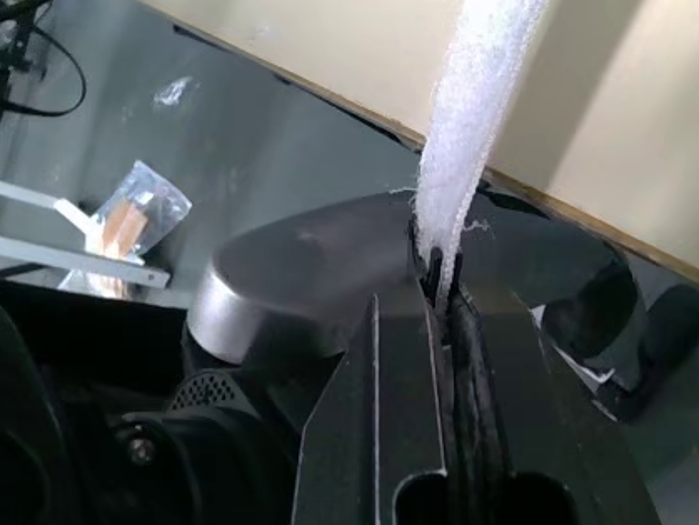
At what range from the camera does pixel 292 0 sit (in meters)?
0.199

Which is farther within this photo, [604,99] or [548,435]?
[604,99]

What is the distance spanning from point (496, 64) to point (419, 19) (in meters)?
0.076

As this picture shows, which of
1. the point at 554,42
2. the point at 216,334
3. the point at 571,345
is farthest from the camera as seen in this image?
the point at 571,345

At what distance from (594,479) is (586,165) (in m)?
0.072

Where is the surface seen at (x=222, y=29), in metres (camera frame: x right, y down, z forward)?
(-0.043, -0.080, 0.227)

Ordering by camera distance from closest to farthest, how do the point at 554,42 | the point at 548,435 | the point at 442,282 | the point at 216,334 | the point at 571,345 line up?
the point at 548,435 < the point at 442,282 < the point at 554,42 < the point at 216,334 < the point at 571,345

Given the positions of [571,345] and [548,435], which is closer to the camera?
[548,435]

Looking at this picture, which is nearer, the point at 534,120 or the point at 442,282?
the point at 442,282

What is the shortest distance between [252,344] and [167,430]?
12.9cm

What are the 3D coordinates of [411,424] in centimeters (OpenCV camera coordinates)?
(0.6, 1.6, 6.5)

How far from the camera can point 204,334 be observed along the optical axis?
12.65 inches

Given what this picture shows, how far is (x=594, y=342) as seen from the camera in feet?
1.832

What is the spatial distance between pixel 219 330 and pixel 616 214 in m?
0.234

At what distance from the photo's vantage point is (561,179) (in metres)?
0.121

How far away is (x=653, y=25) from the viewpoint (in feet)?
0.370

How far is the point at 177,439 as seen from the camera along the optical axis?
0.585 feet

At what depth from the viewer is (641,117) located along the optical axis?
11.1 centimetres

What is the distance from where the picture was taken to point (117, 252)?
1.685 m

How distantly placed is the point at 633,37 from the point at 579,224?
35 mm

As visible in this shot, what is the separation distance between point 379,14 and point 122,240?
161.7 centimetres

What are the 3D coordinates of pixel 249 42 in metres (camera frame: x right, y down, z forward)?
(-0.032, -0.070, 0.213)

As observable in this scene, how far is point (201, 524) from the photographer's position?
0.542 ft
